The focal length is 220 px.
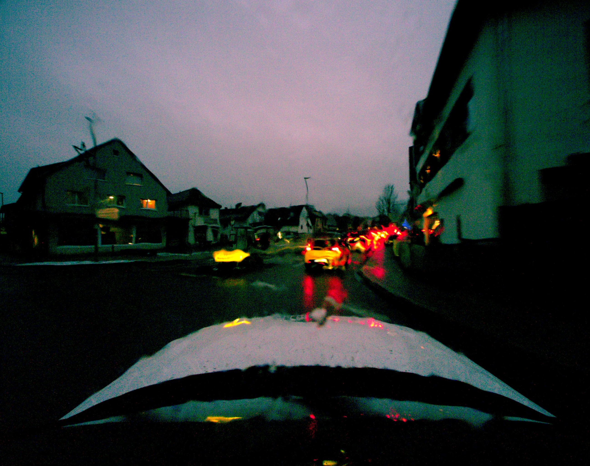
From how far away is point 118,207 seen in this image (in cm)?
1369

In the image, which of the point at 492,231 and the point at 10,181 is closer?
the point at 492,231

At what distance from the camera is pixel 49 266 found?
11914 millimetres

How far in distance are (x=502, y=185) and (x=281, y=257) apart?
1164 centimetres

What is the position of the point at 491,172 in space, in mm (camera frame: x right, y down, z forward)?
(5138, -1563, 5900)

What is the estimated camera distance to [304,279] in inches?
382

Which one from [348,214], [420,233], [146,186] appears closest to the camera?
[420,233]

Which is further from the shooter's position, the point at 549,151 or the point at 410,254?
the point at 410,254

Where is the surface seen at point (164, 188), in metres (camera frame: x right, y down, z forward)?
(-17.07, -5.40, 28.00)

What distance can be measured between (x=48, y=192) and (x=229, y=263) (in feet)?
75.2

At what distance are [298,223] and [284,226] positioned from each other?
4.24 meters

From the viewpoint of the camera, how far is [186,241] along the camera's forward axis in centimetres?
3120

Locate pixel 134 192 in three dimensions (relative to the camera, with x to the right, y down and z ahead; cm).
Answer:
(-1911, -447, 2557)

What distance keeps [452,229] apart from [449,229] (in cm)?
53

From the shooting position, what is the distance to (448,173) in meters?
9.92

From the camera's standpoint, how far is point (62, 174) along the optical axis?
21065 millimetres

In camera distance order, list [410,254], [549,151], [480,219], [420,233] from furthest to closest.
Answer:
[420,233] > [410,254] > [480,219] > [549,151]

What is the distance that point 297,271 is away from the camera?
9.54 metres

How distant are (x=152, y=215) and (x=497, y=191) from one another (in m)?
31.5

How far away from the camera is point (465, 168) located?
25.4 feet

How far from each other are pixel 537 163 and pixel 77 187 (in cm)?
3240

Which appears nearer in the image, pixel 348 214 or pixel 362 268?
pixel 362 268

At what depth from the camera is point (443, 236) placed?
36.6ft
